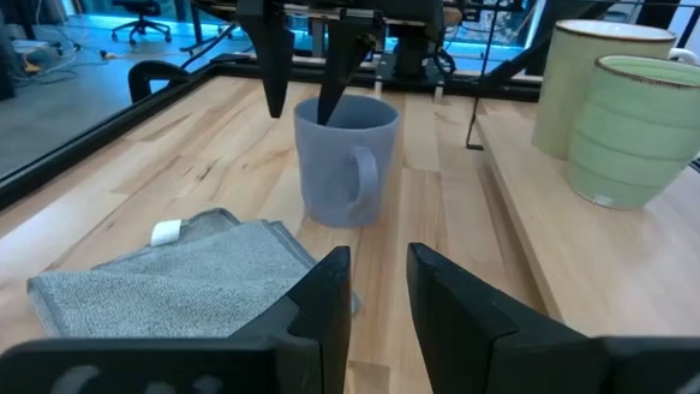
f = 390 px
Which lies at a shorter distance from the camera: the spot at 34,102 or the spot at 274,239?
The spot at 274,239 is closer to the camera.

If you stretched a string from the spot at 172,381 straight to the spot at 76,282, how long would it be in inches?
About 10.5 inches apart.

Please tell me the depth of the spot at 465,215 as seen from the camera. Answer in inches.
15.1 inches from the camera.

